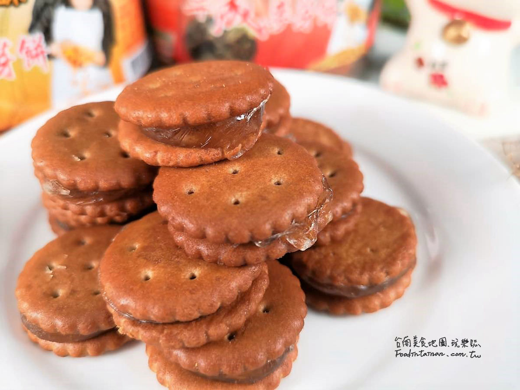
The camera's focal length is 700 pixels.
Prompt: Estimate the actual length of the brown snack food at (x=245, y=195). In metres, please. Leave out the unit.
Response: 0.049

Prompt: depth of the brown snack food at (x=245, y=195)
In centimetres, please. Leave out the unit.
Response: 20.2

